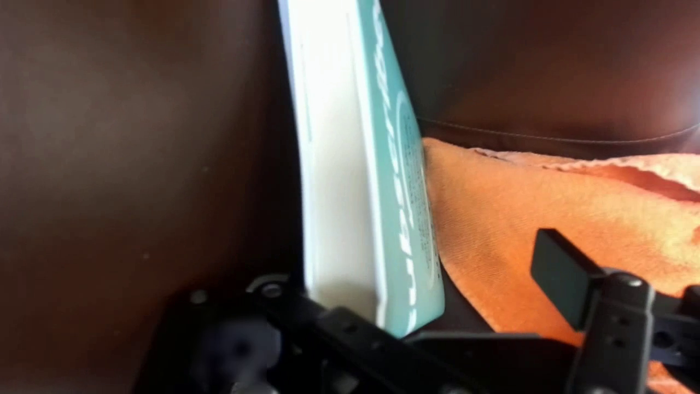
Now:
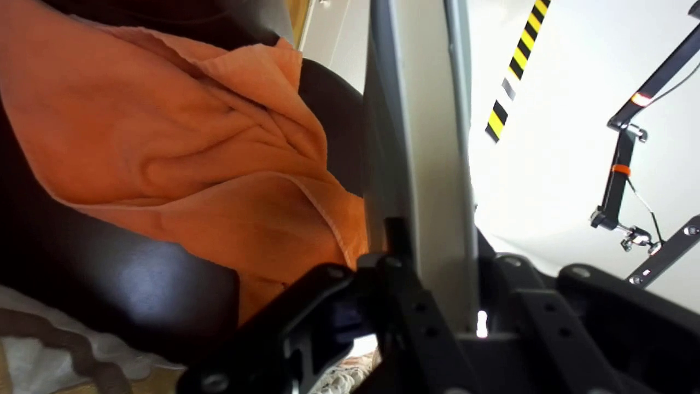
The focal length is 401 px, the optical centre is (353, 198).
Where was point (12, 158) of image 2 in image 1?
[464, 318]
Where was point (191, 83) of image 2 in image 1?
[679, 212]
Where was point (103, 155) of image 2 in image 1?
hidden
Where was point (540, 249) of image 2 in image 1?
out of view
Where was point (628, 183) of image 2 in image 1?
out of view
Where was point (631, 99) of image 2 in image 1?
out of view
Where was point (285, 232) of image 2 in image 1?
out of view
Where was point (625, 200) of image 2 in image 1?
out of view
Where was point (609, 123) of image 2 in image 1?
out of view
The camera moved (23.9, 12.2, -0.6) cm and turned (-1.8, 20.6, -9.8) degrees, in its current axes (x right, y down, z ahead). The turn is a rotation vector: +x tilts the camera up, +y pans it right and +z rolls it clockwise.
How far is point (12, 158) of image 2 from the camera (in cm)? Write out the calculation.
In image 1: (464, 318)
Lens distortion: small
Corrected for the turn = (464, 318) rotated by (1.8, -20.6, 9.8) degrees = (297, 306)
Shift in x = 297 - 12 = 285 px
Pixels from centre = 297 - 353 = -56 px
Depth = (focal length × move right - pixels from centre × move ahead) / shift = (401 × 23.9 - (-56) × (-0.6)) / 285 = (9583.9 - 33.6) / 285 = 9550.3 / 285 = 33.5 cm
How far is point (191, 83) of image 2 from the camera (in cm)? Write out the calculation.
In image 1: (679, 212)
Lens distortion: small
Corrected for the turn = (679, 212) rotated by (1.8, -20.6, 9.8) degrees = (483, 232)
Shift in x = 483 - 191 = 292 px
Pixels from centre = 483 - 353 = 130 px
Depth = (focal length × move right - pixels from centre × move ahead) / shift = (401 × 23.9 - 130 × (-0.6)) / 292 = (9583.9 - (-78)) / 292 = 9661.9 / 292 = 33.1 cm
